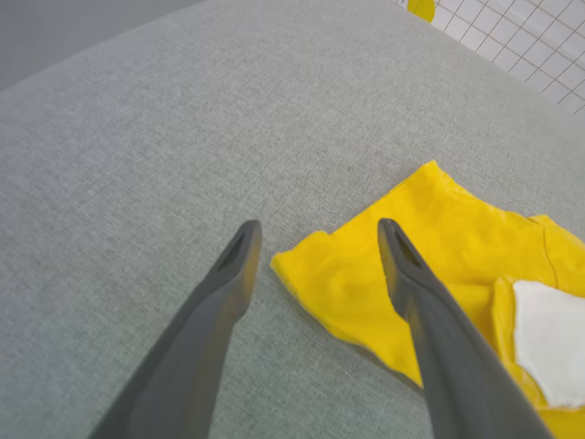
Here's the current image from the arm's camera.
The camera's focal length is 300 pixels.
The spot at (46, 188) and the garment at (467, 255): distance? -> 0.221 meters
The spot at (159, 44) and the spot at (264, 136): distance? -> 0.114 meters
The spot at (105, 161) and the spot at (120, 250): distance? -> 0.051 meters
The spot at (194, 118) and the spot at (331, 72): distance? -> 0.113 meters
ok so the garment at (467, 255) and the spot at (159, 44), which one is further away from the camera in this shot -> The spot at (159, 44) is the more distant one.
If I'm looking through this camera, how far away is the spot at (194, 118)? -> Looks like 0.178 meters.
